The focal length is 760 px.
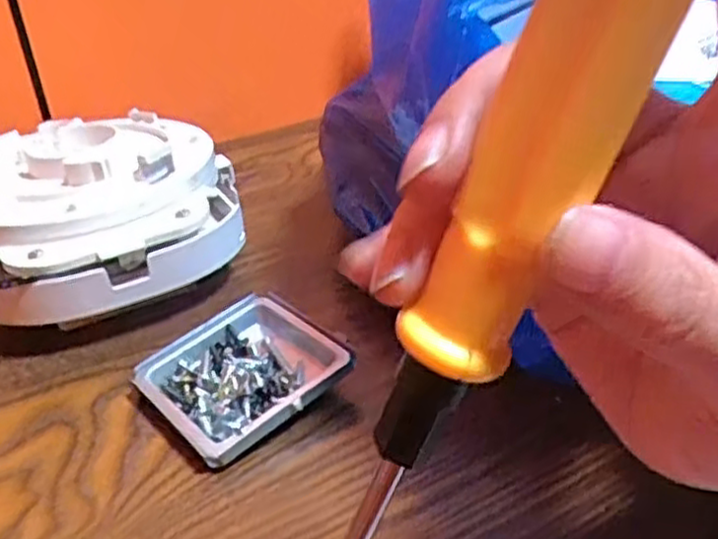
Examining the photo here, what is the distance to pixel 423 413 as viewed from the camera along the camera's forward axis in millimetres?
134

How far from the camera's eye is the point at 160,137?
1.359 ft

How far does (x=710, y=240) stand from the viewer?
0.141 metres

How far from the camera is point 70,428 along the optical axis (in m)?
0.302

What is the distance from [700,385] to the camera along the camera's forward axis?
4.87 inches

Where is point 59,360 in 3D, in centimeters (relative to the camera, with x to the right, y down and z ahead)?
(-13.4, 4.1, 34.2)

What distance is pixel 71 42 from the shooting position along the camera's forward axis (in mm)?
551

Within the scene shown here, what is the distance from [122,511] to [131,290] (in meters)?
0.108

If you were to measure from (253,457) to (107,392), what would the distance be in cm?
8.3

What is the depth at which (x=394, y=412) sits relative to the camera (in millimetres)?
136

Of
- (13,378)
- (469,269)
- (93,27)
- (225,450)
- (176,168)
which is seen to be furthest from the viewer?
(93,27)

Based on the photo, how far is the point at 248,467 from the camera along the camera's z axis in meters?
0.276

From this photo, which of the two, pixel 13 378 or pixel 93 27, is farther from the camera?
pixel 93 27

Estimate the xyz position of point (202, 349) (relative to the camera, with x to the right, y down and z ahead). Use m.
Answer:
(-0.067, 0.035, 0.328)

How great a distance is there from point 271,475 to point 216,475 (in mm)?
20

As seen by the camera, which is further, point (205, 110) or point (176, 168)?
point (205, 110)

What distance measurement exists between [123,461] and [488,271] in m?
0.213

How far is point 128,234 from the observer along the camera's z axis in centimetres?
34.5

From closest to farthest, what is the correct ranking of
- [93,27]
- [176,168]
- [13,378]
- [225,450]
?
[225,450]
[13,378]
[176,168]
[93,27]

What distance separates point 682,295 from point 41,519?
0.232 m

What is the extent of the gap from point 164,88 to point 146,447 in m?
0.333

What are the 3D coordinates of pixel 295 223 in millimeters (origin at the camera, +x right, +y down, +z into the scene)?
(-36, -26, 430)

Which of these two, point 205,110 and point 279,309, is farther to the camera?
point 205,110
